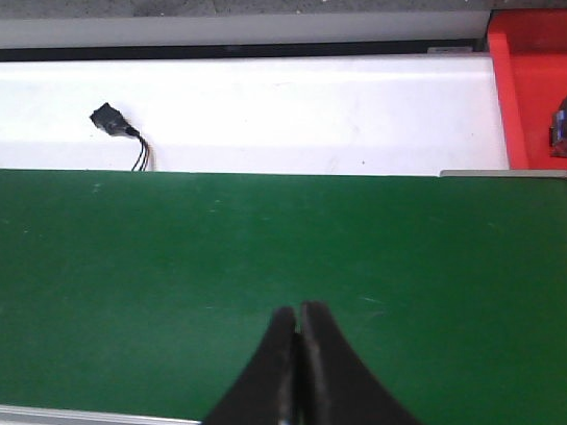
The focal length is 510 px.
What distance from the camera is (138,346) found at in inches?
10.91

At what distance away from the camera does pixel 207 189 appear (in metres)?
0.32

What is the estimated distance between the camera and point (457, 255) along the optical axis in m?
0.28

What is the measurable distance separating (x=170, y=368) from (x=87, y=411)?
0.149ft

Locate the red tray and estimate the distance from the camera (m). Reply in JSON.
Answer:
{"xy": [527, 103], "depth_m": 0.397}

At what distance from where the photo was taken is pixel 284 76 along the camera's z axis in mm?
451

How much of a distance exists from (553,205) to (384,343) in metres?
0.12

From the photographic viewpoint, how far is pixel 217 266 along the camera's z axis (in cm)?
29.3

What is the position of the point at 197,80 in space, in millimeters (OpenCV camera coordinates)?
(-77, -118, 461)

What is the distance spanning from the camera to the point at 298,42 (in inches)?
18.08

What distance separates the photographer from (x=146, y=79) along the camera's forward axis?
18.46 inches

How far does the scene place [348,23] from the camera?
42.8 centimetres

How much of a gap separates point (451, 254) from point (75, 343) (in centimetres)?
21.0

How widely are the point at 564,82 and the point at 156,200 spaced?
32.8 cm

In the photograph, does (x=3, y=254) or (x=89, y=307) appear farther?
(x=3, y=254)

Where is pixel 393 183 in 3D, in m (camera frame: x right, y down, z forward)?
(0.066, -0.017, 0.301)

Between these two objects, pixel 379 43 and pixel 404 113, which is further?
pixel 379 43

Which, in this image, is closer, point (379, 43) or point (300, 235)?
point (300, 235)
